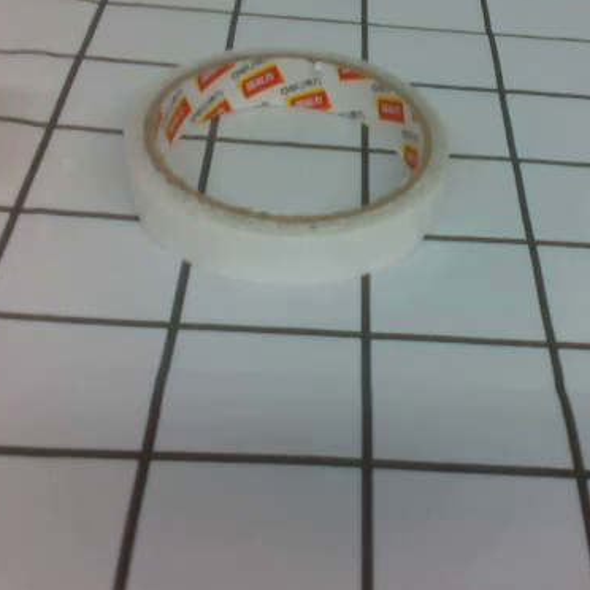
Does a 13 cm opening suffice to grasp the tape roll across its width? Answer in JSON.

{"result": true}

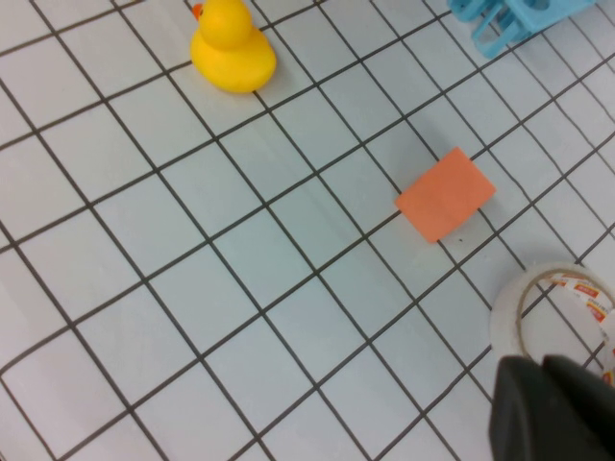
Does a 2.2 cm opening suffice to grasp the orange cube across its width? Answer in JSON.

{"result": false}

